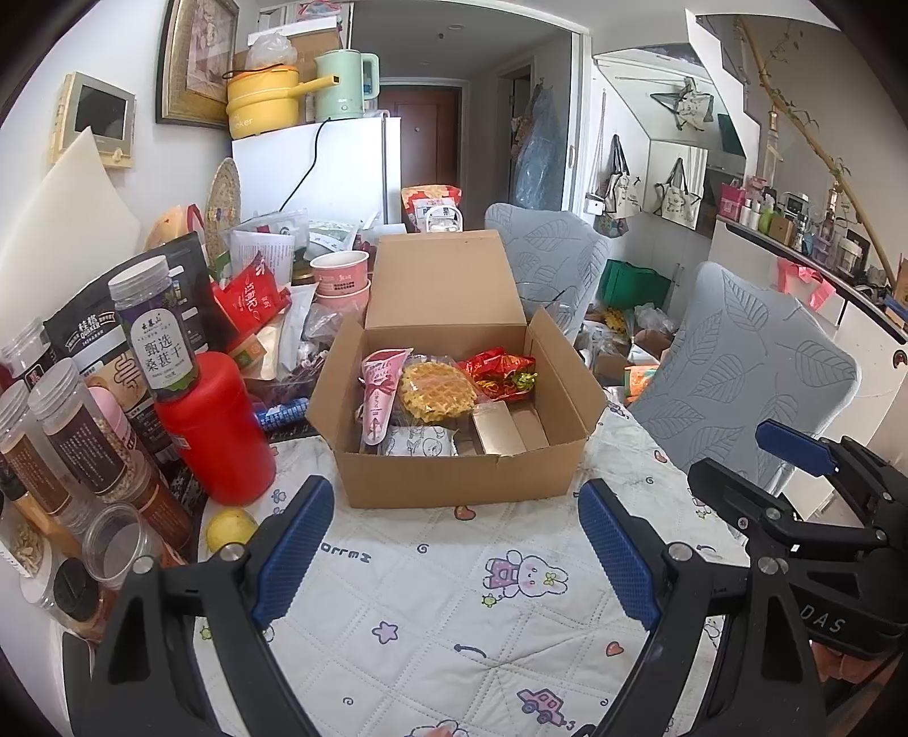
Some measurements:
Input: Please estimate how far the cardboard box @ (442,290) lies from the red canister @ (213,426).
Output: 37.4 cm
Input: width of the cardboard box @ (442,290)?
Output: 27.1 cm
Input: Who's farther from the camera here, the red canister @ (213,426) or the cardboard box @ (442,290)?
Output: the cardboard box
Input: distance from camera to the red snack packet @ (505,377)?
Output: 45.7 cm
